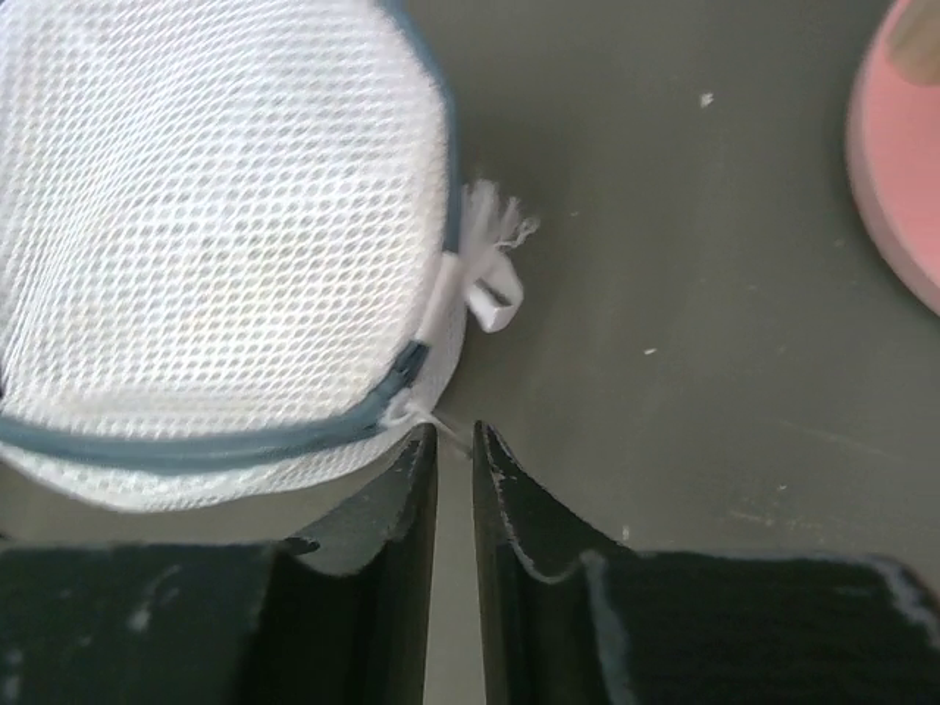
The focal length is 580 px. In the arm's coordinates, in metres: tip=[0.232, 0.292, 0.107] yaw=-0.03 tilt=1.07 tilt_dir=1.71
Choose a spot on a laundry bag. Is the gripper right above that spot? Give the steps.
Laundry bag: pixel (250, 250)
Where the gripper would land: (522, 443)
Offset right in the picture ≈ -0.049 m
Offset up in the picture ≈ 0.047 m
Picture right, in the arm's axes = (cos(yaw), sin(yaw)) = (cos(-0.03), sin(-0.03)) = (1.000, -0.030)
Picture up, in the arm's axes = (-sin(yaw), cos(yaw)) = (0.030, 1.000)
Move = offset right · picture right + offset up · picture up = -0.049 · (1.000, -0.030) + 0.047 · (0.030, 1.000) = (-0.048, 0.048) m
New position = tip + move = (0.232, 0.292) + (-0.048, 0.048) = (0.184, 0.340) m
Length of the move = √((-0.048)² + 0.048²) = 0.068 m
Lined up (within 0.02 m)? 0.068 ≥ 0.02, so no
